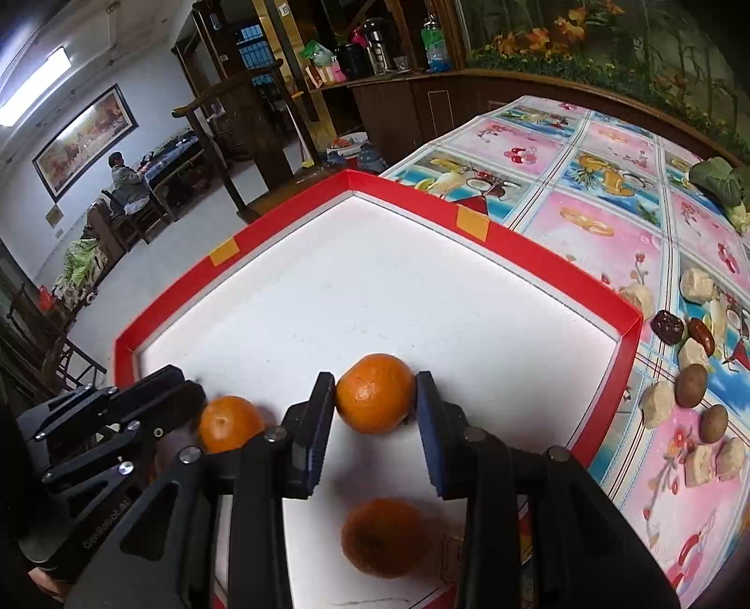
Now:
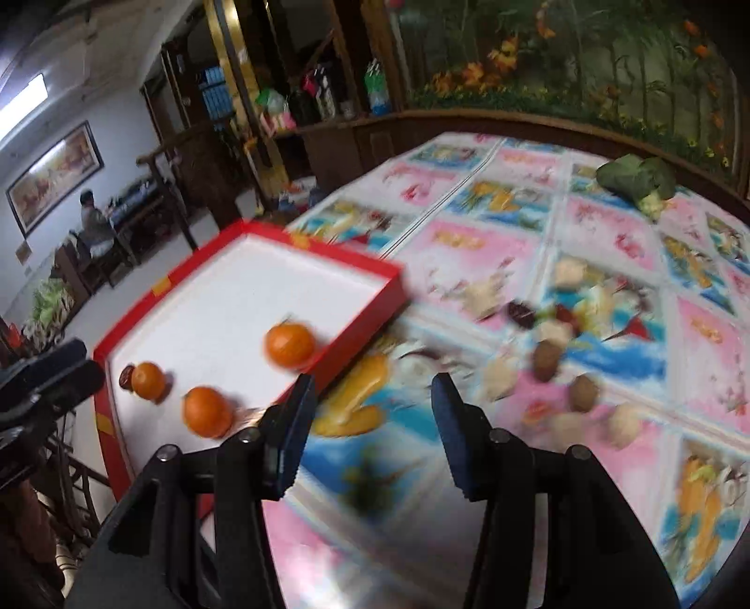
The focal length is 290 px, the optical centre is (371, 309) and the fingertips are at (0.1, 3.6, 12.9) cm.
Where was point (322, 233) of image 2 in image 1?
[425, 188]
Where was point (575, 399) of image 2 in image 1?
[705, 430]
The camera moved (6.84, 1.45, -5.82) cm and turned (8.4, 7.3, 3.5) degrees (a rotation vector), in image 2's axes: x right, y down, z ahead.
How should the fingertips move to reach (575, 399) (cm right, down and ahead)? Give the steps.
In image 1: (705, 430)
Lens distortion: too large to triangulate
Estimated depth ≈ 13.1 cm
Right of the camera ≈ 11.8 cm
Down from the camera ≈ 5.3 cm
From the fingertips = (right, down, depth) - fingertips = (11.8, 5.3, 13.1) - (0.1, 3.6, 12.9) = (11.7, 1.7, 0.2) cm
Between the fingers? no
